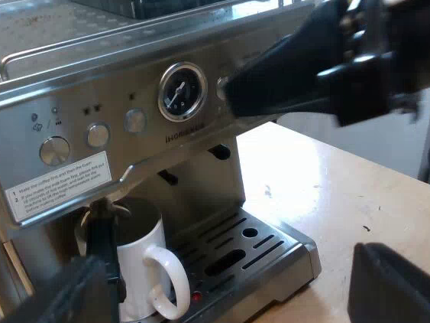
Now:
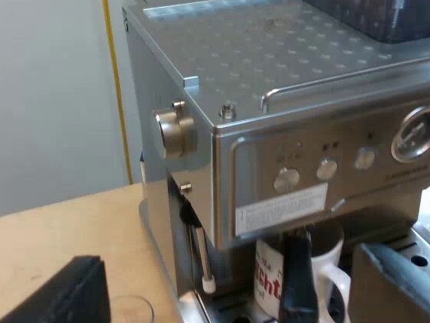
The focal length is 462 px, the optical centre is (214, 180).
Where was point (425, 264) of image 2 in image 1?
[256, 234]
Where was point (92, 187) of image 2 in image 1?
out of view
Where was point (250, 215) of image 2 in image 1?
[25, 195]
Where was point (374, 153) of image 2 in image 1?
[143, 115]
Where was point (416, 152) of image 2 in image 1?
[188, 111]
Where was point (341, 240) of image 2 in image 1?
[160, 221]
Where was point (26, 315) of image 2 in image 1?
on the gripper
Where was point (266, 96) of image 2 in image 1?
[1, 62]
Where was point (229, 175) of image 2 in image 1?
out of view
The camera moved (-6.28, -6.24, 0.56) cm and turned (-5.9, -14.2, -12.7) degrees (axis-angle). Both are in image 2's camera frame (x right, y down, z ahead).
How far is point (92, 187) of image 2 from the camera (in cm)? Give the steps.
In image 1: out of view, so can't triangulate
Estimated depth ≈ 123.7 cm
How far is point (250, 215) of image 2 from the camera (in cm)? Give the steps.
In image 1: (25, 195)
Lens distortion: small
Without the rotation = (25, 195) rotated by (5.9, 14.2, 12.7) degrees = (154, 121)
Parallax in x = 154 - 250 = -96 px
Pixels from centre = 154 - 214 = -60 px
Depth = (focal length × move right - pixels from centre × move ahead) / parallax = (462 × (-6.28) - (-60) × 0.56) / (-96) = (-2901.36 - (-33.6)) / (-96) = -2867.76 / (-96) = 29.9 cm
